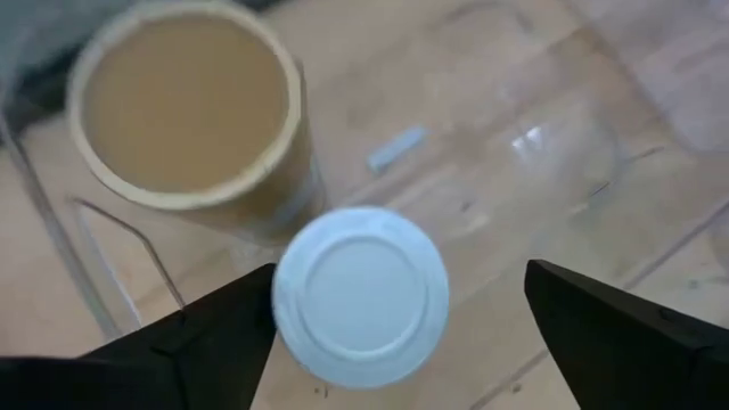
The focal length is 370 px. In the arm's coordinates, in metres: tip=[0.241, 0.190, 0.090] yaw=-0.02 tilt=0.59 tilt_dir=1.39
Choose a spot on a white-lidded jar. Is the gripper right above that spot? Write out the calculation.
White-lidded jar: pixel (359, 293)
Where the gripper would land: (401, 272)
Error right in the image ≈ -0.015 m
Error up in the image ≈ -0.005 m
Image right, in the arm's axes = (cos(yaw), sin(yaw)) = (cos(-0.02), sin(-0.02)) = (1.000, -0.020)
Image up, in the arm's axes = (-sin(yaw), cos(yaw)) = (0.020, 1.000)
Move = error right × image right + error up × image up = -0.015 × (1.000, -0.020) + (-0.005) × (0.020, 1.000) = (-0.015, -0.005) m
Target = tip + move = (0.241, 0.190) + (-0.015, -0.005) = (0.226, 0.185) m
Distance to move = √((-0.015)² + (-0.005)²) = 0.016 m
Lined up (within 0.02 m)? 0.016 < 0.02, so yes
